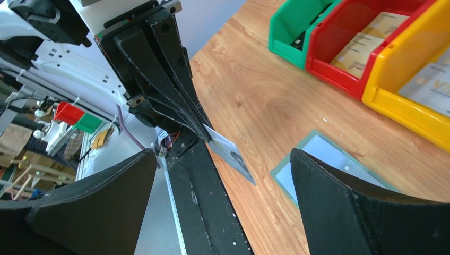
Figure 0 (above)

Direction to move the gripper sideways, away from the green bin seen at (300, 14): left.
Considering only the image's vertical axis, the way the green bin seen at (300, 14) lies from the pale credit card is up.
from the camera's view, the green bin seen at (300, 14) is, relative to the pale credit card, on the right.
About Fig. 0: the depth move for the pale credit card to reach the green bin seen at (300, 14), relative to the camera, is farther
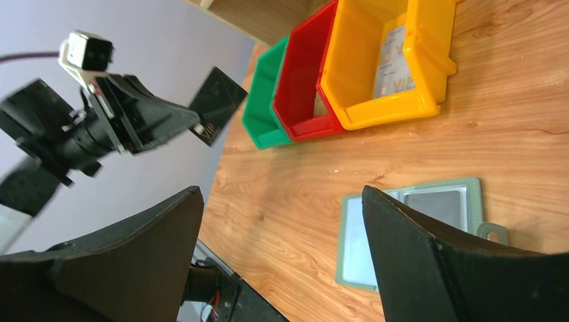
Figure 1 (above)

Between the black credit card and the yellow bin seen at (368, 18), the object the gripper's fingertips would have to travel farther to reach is the yellow bin.
